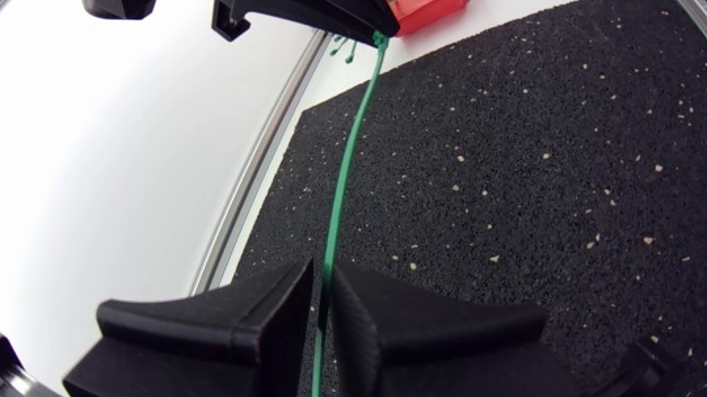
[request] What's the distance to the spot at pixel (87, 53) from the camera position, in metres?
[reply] 0.342
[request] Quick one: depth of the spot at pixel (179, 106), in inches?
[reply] 19.1
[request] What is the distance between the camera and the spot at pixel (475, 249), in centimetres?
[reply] 18.3
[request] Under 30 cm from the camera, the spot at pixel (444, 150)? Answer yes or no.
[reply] yes
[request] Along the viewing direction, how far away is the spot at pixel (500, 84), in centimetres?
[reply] 22.5
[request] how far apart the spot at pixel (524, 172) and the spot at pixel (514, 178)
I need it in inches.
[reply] 0.3
